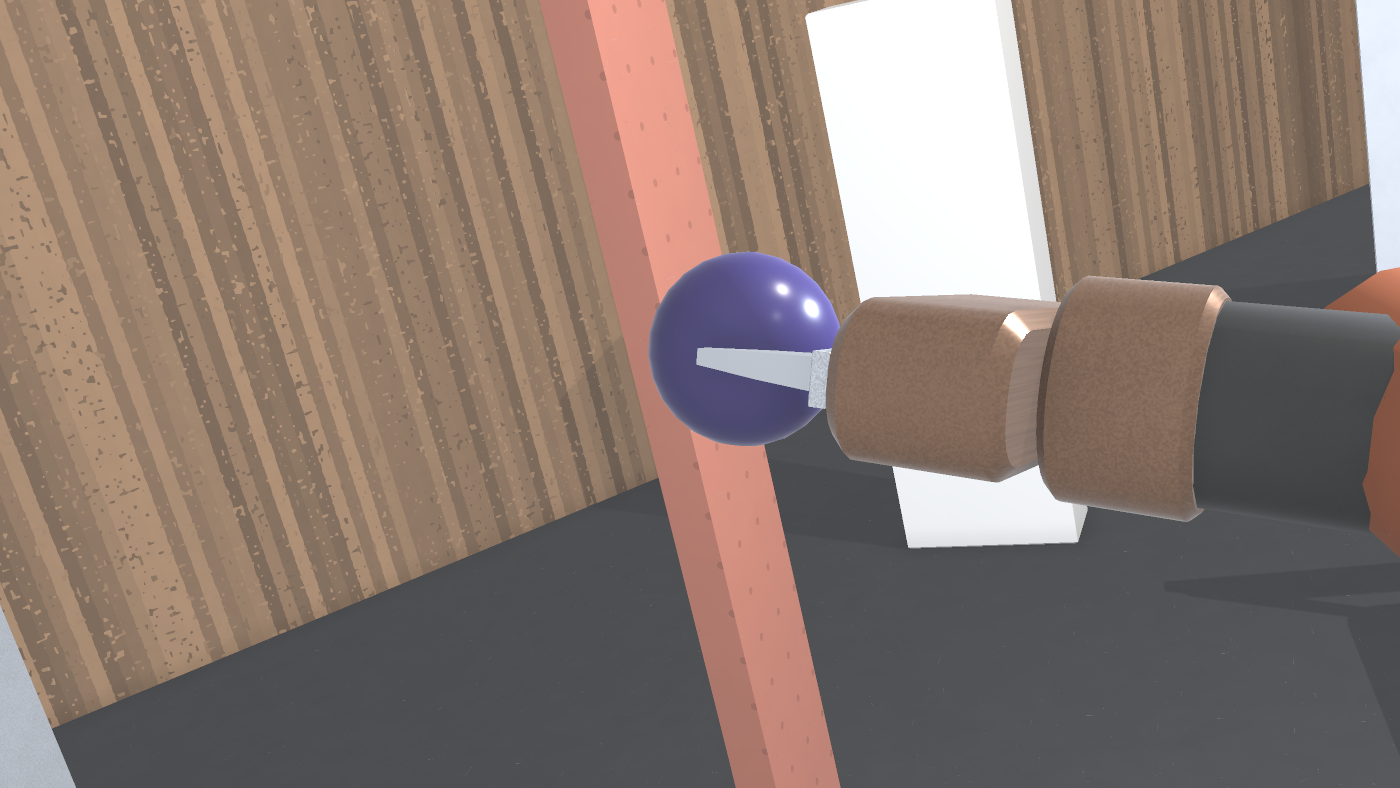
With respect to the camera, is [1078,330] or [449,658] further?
[449,658]

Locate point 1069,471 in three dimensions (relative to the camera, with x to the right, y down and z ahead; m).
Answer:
(0.105, 0.022, 0.376)

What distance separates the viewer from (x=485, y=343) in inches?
112.36

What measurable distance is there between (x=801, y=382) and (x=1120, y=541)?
6.663 ft

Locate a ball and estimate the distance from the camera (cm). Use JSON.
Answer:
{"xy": [738, 319], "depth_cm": 42.3}

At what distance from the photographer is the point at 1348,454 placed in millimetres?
338

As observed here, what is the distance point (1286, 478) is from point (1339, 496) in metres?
0.013

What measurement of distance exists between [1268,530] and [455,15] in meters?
1.839

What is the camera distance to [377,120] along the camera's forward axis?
2.671m

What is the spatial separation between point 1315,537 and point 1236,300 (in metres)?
1.406

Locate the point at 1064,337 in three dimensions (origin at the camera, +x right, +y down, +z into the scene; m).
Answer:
(0.102, -0.016, 0.371)

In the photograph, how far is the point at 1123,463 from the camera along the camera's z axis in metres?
0.365

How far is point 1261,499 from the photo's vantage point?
35.6 cm

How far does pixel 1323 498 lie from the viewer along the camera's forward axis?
1.137 feet

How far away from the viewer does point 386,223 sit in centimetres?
271.1

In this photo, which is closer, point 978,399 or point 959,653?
point 978,399

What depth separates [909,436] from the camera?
36.0 cm

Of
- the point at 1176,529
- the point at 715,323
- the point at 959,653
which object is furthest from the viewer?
the point at 1176,529
